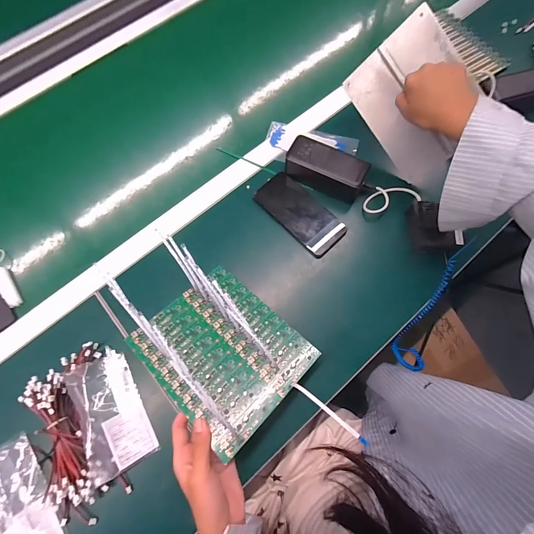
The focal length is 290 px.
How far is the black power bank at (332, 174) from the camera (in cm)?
47.8
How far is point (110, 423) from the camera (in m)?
0.39
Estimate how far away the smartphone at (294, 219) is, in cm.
48.2
